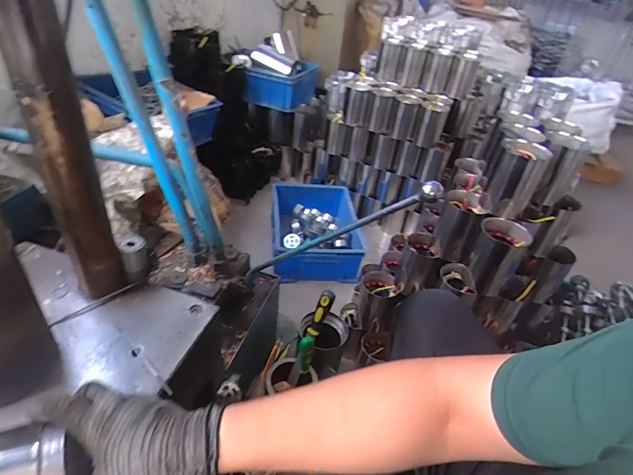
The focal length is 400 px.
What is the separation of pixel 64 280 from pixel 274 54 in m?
1.379

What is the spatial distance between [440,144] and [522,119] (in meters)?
0.571

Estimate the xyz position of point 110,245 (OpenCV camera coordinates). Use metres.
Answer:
(-0.303, 0.012, 0.586)

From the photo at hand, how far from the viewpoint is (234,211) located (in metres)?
1.623

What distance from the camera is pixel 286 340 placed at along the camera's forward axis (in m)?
1.142

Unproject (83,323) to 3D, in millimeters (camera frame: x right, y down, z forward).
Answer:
(-335, 123, 572)

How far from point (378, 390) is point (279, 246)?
36.54 inches

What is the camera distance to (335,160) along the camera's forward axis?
1613mm

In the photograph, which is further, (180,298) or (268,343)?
(268,343)

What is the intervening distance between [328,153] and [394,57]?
0.435m

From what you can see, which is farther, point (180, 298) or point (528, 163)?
point (528, 163)

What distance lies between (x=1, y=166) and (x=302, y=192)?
931mm

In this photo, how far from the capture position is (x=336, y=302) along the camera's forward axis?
1358 mm

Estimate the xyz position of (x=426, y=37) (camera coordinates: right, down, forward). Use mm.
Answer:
(444, -807, 1605)

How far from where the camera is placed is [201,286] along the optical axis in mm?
773

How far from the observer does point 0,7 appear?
1.249 ft

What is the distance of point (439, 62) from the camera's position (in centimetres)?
148.5

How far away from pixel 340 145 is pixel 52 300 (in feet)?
3.784

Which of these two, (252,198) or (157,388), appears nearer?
(157,388)

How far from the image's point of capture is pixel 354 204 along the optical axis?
155.2 centimetres

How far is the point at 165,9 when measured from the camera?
5.059 feet

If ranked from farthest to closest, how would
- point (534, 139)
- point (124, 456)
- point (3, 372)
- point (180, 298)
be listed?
1. point (534, 139)
2. point (180, 298)
3. point (3, 372)
4. point (124, 456)

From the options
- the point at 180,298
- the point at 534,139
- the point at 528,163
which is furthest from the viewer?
the point at 534,139
